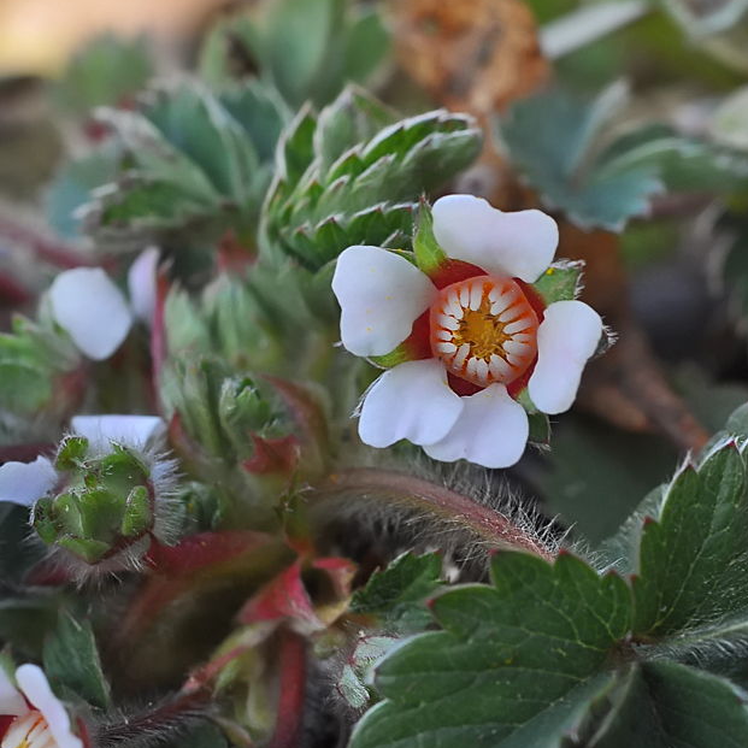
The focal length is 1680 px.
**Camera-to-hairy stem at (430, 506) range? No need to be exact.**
About 3 inches

